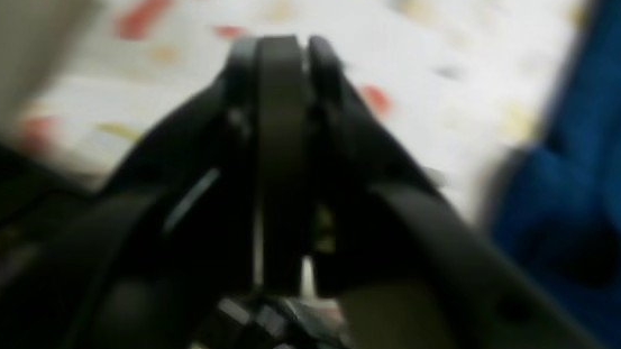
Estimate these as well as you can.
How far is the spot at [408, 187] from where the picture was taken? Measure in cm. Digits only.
8.5
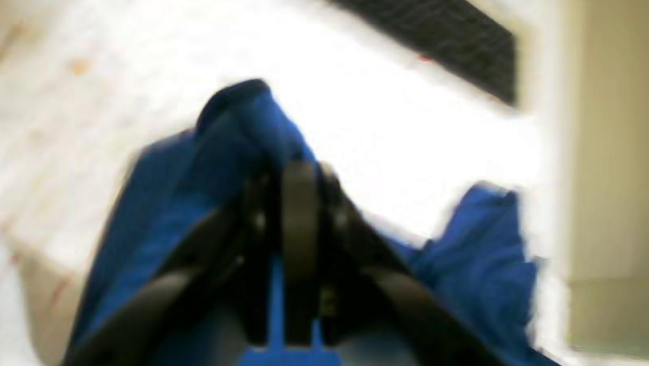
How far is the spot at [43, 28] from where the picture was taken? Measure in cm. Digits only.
27.5
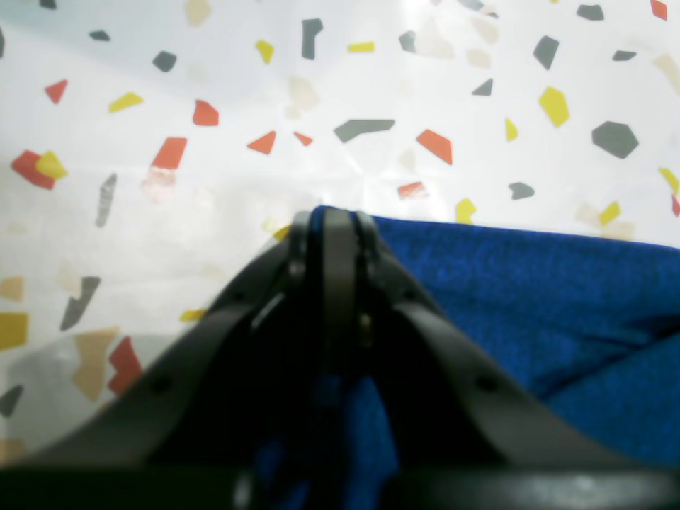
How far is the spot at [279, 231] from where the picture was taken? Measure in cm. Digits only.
11.9
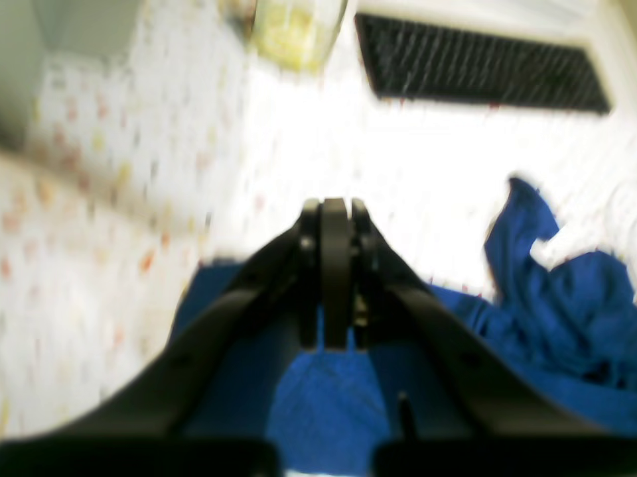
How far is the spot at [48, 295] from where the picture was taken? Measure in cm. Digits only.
27.8
